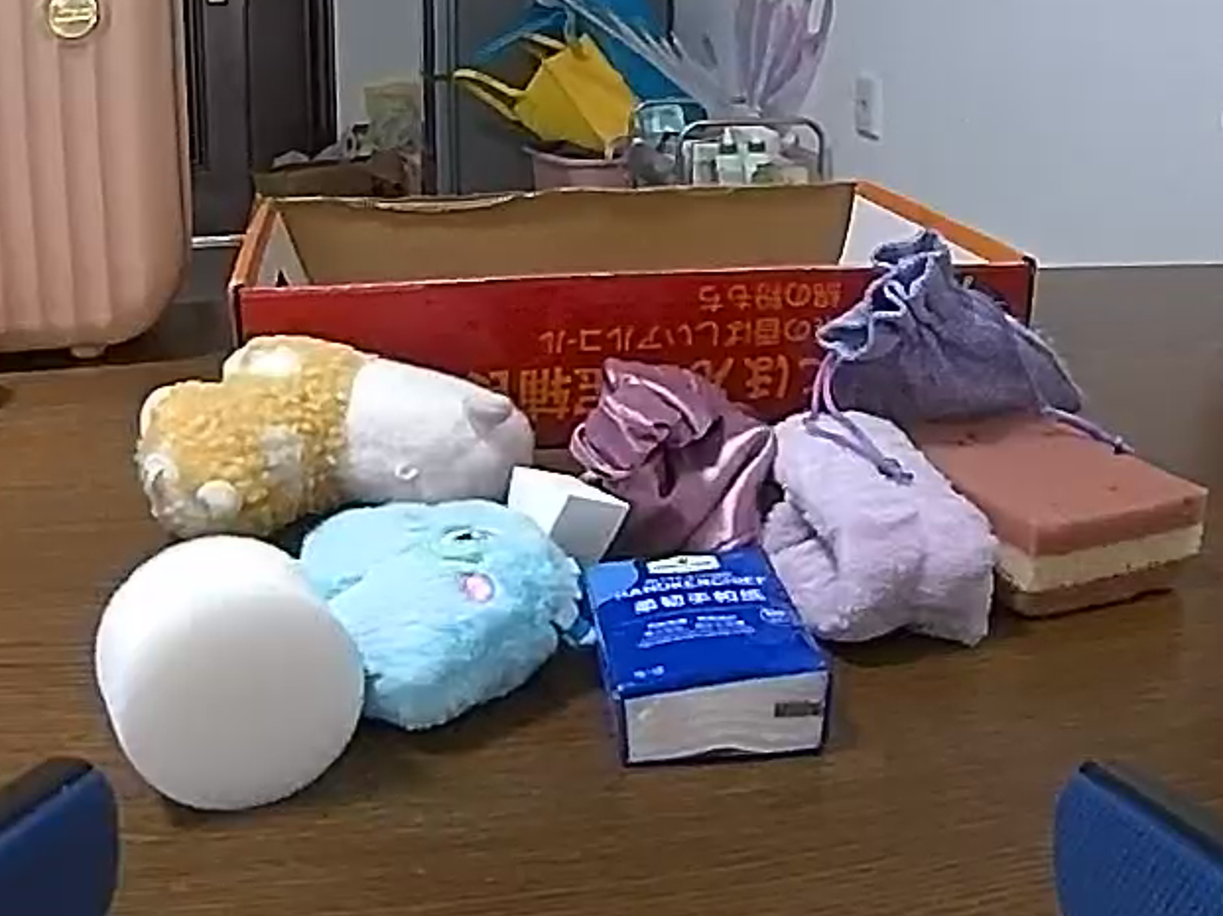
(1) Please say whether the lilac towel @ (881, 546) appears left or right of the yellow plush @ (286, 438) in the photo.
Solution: right
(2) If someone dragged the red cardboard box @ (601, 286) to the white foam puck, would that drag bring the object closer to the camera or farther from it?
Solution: closer
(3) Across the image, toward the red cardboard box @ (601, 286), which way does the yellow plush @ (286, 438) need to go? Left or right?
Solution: right
